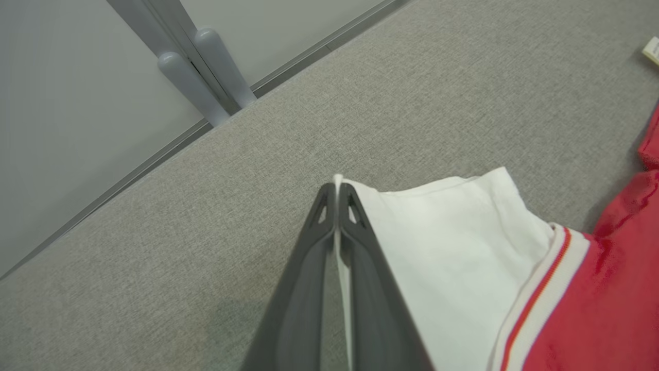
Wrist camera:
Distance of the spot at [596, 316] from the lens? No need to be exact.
12 centimeters
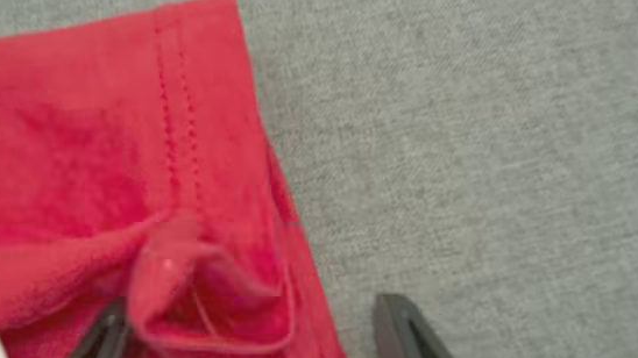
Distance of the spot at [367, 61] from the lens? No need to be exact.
14 centimeters
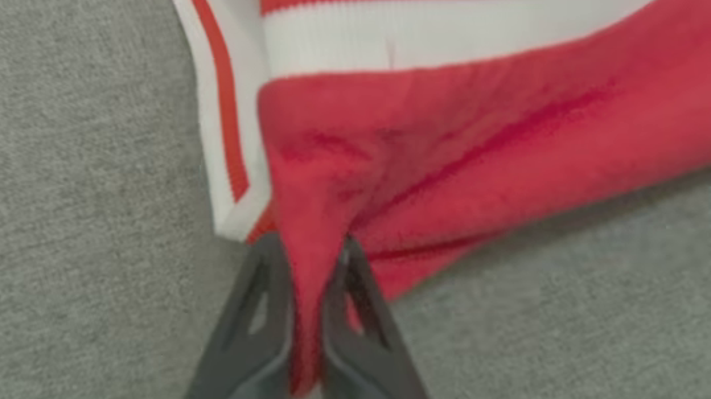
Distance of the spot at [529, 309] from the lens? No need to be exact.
15 centimeters
